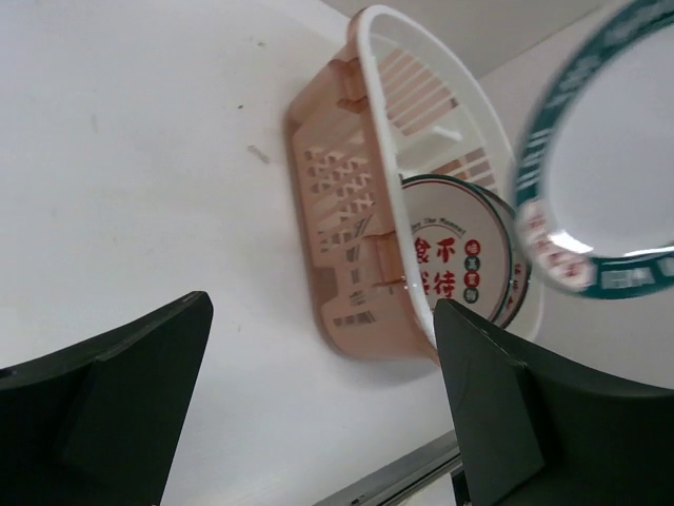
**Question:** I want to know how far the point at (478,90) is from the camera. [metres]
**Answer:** Somewhere near 0.583 meters.

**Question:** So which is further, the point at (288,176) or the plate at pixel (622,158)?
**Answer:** the point at (288,176)

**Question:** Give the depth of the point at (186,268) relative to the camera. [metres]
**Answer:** 0.386 meters.

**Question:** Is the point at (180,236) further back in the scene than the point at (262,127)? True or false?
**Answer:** False

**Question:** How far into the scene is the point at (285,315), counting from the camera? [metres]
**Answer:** About 0.452 meters from the camera.

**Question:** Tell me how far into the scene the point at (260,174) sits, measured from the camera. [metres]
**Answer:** It's roughly 0.479 meters from the lens.

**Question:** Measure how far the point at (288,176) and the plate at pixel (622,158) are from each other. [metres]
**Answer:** Approximately 0.352 meters.

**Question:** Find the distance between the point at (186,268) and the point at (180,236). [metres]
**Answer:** I get 0.031 meters.

